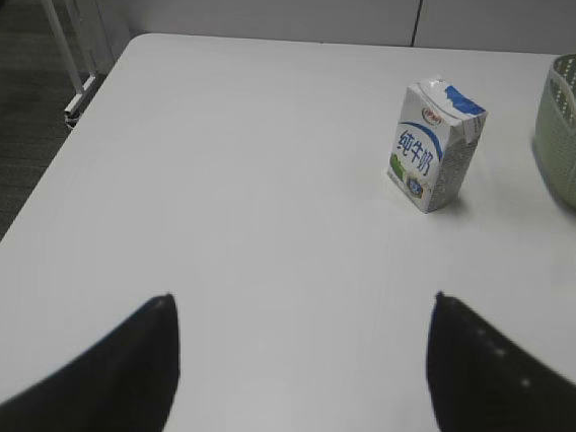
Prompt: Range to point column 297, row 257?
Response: Point column 297, row 257 sits about 0.441 m away.

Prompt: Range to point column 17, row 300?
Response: Point column 17, row 300 sits about 0.408 m away.

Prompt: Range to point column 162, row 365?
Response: Point column 162, row 365 sits about 0.107 m away.

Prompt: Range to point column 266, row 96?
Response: Point column 266, row 96 sits about 0.621 m away.

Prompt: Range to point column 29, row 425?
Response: Point column 29, row 425 sits about 0.069 m away.

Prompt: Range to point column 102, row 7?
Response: Point column 102, row 7 sits about 2.245 m away.

